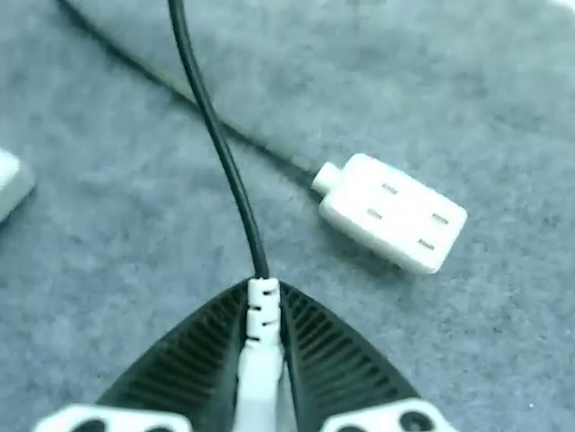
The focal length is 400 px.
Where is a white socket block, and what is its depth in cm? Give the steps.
Pixel: (391, 211)
Edge pixels: (318, 171), (450, 248)
Size in the image = sqrt((450 - 318)^2 + (248 - 171)^2) = 153 px
True size: about 5.7 cm
Depth = focal length * true size / size in the image = 400 * 5.7 / 153 = 14.9 cm
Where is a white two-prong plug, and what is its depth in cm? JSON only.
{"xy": [261, 319], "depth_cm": 11.2}
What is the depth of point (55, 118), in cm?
15.5
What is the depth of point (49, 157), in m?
0.153
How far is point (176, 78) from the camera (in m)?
0.164
